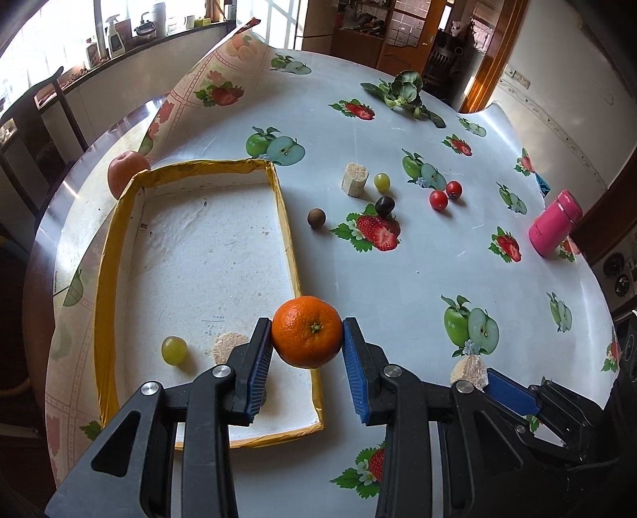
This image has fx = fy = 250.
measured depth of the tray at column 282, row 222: 9.9 inches
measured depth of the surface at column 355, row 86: 17.0 inches
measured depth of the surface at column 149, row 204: 10.5 inches
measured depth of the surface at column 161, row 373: 7.1 inches
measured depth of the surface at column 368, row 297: 9.8 inches
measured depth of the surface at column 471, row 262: 11.3 inches
